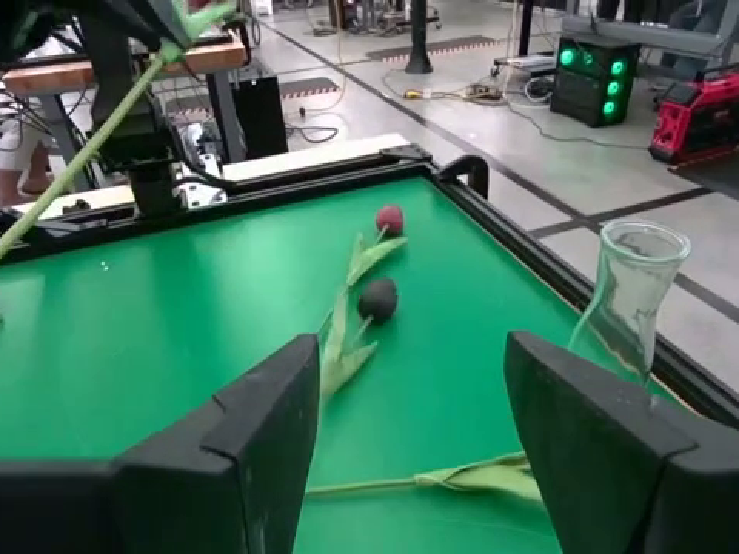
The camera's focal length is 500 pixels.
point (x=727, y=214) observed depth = 242 centimetres
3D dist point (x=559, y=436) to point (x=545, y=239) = 238 centimetres
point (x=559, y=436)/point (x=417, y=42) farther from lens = Point (x=417, y=42)
